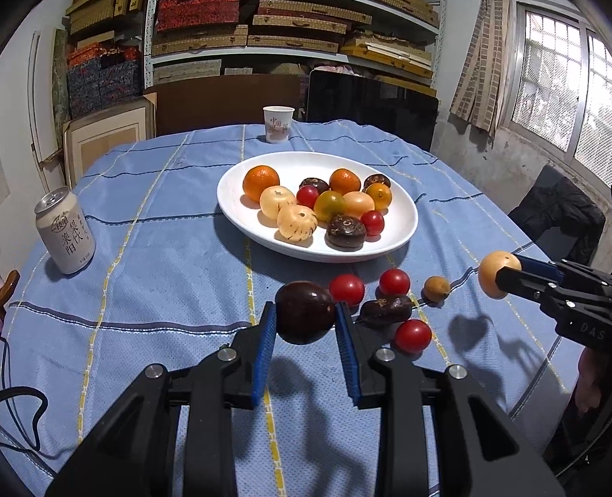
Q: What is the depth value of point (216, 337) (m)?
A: 0.173 meters.
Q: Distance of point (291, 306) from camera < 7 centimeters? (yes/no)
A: No.
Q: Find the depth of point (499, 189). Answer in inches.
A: 45.6 inches.
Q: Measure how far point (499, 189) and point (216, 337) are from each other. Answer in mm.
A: 1698 millimeters.
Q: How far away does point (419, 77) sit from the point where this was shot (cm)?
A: 130.0 centimeters.
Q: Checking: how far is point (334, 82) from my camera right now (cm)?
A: 113.2 centimeters.
